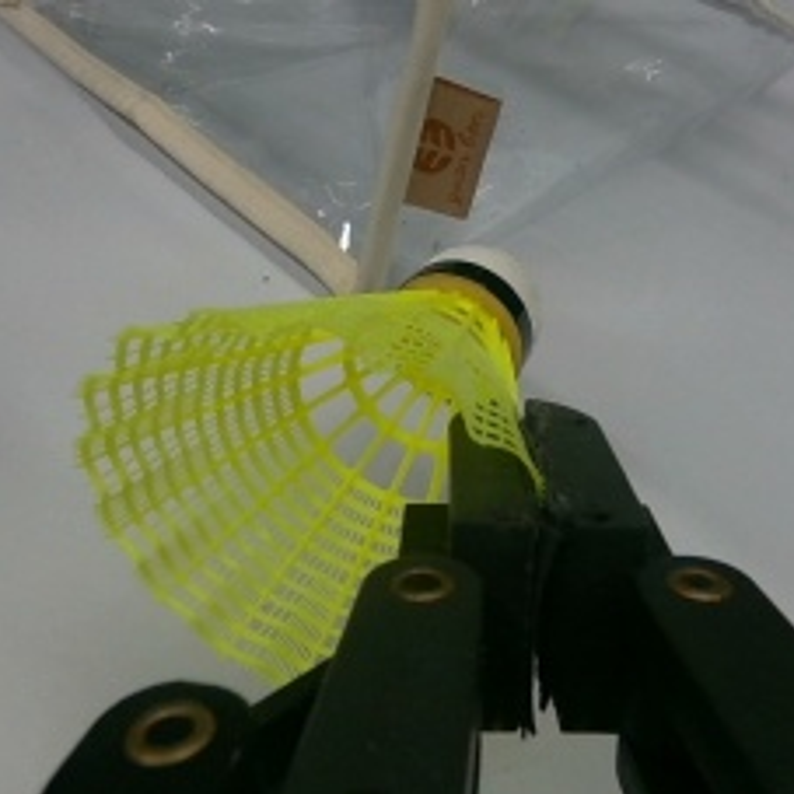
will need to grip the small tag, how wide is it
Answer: 1.6 cm
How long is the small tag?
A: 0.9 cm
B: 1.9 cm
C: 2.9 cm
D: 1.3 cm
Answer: C
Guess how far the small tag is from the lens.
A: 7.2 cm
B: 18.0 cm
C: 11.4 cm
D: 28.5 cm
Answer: B
